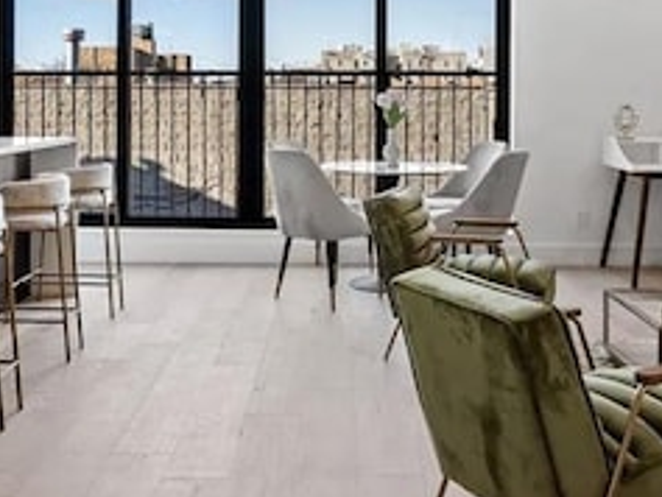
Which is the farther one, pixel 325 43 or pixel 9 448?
pixel 325 43

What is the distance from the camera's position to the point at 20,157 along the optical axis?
5943 millimetres

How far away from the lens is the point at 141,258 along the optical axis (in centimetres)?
747

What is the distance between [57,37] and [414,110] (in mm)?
2667

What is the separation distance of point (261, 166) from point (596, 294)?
2.55 m

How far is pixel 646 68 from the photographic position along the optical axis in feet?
24.0

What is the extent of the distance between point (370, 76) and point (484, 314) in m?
5.41

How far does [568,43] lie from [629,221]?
4.39ft

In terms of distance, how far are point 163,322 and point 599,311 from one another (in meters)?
2.39

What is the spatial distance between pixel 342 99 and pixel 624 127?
78.4 inches

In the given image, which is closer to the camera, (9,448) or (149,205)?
(9,448)

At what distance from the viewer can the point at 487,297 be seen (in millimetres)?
2327

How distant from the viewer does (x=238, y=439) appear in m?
3.69

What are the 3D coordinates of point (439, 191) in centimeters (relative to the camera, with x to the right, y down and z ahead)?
(74, -40, 710)

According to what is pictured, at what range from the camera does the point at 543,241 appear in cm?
747

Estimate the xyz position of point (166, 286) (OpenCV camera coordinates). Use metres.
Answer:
(-1.04, 0.23, 6.62)

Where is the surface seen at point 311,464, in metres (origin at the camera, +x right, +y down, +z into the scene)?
(-0.06, 0.69, 3.46)

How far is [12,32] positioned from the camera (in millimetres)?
7461

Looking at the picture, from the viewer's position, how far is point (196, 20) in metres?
7.44

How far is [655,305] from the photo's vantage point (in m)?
5.24

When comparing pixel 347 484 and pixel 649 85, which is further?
pixel 649 85
